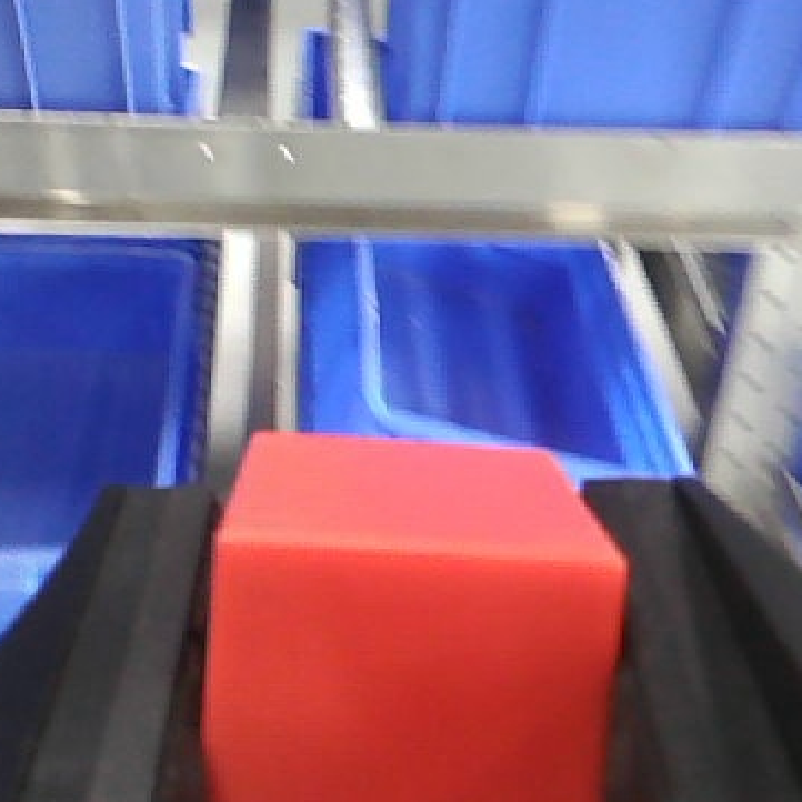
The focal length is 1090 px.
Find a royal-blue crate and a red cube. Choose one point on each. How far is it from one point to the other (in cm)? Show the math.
Royal-blue crate: at (25, 381), depth ≈ 128.7 cm
Red cube: at (420, 598), depth ≈ 8.8 cm
Offset in the image plane ≈ 44.6 cm
Depth offset = 128.7 − 8.8 = 119.9 cm
Distance = √(offset in the image plane² + depth offset²) = √(44.6² + 119.9²) = 127.9 cm
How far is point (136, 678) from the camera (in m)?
0.080
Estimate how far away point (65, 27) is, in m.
0.735
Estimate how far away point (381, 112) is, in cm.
77.9
